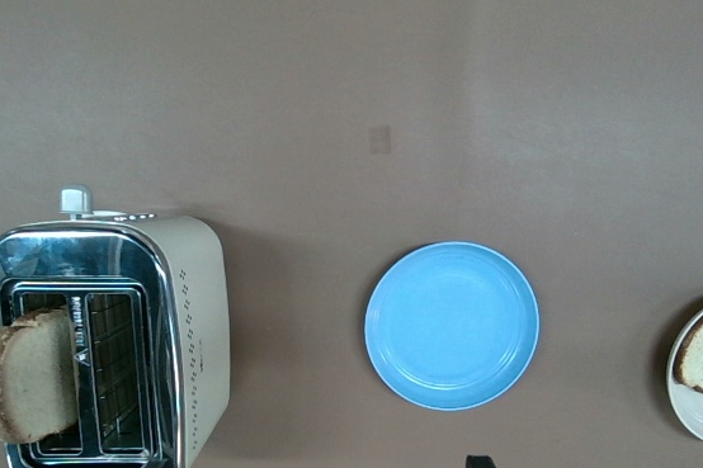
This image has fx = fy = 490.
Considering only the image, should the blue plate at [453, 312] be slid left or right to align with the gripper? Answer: Left
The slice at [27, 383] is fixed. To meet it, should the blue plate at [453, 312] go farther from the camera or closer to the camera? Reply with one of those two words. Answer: Closer
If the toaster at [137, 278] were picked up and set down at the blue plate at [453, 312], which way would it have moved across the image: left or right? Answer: Right
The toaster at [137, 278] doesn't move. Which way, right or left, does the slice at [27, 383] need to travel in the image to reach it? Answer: Right
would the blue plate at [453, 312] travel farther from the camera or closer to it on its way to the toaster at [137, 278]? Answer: Closer
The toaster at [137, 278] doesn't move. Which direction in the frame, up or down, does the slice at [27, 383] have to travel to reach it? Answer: Up
